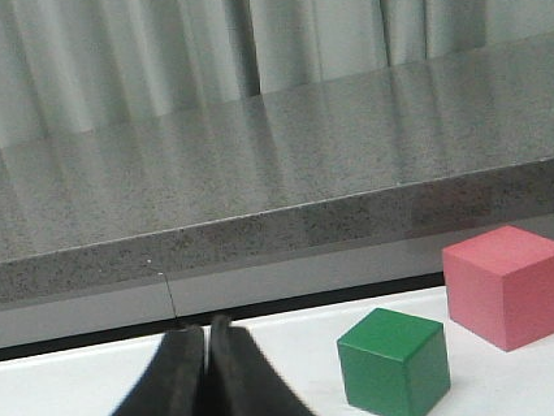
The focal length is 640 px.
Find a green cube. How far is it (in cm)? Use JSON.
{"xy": [393, 354], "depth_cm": 38.7}
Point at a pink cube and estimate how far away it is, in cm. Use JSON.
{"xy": [509, 276], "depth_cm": 42.8}
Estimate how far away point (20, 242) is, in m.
0.606
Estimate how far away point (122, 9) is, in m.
1.122
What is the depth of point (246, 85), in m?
1.152
